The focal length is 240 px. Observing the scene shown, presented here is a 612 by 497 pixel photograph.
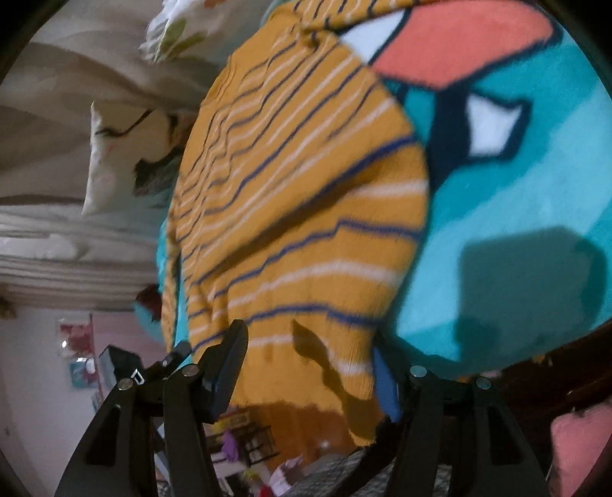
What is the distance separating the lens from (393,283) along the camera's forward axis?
11.1 centimetres

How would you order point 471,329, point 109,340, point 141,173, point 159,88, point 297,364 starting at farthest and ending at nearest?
1. point 109,340
2. point 141,173
3. point 159,88
4. point 297,364
5. point 471,329

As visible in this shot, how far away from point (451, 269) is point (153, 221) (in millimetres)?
869

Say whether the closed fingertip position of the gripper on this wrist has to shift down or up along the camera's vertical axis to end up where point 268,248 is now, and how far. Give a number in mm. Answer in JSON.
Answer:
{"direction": "up", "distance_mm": 48}

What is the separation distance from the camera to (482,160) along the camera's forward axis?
0.271ft

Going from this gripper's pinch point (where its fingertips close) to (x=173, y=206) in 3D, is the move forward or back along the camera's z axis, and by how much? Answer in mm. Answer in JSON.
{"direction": "forward", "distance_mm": 331}

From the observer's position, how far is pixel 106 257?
74.8cm

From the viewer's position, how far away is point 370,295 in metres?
0.114

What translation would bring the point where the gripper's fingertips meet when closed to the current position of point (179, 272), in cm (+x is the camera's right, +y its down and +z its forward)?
(-26.6, -1.5, 32.9)

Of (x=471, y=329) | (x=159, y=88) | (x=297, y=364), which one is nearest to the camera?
(x=471, y=329)

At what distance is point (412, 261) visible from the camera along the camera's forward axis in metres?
0.113

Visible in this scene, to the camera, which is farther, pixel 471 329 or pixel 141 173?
pixel 141 173

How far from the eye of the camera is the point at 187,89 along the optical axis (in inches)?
14.55

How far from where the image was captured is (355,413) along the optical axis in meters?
0.113

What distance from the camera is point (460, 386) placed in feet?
0.220

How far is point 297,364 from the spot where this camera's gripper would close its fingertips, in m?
0.044

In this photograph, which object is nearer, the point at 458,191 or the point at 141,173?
the point at 458,191

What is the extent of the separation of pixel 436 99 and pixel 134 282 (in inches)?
57.24

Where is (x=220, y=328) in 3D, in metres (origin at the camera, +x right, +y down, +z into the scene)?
(-0.092, 0.074, 0.247)

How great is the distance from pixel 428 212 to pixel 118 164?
57.0cm

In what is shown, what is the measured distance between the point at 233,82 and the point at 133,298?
5.059 ft

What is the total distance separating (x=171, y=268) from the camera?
0.471 m

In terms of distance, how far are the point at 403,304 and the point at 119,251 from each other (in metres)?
1.030

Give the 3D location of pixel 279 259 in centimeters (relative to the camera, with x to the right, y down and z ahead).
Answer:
(-1.9, -0.2, 18.3)

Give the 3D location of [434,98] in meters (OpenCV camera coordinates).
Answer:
(0.075, -0.094, 0.095)

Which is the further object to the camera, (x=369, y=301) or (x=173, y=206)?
(x=173, y=206)

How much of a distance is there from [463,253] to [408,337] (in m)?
0.053
